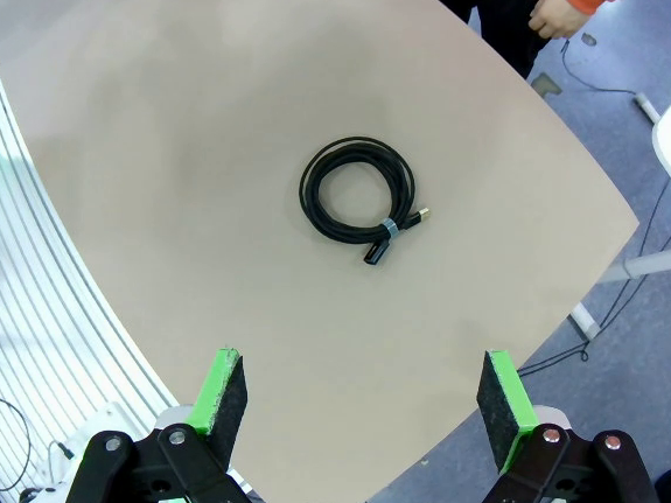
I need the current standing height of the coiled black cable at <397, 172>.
Approx. 2.5 cm
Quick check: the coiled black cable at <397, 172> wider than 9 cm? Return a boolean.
True
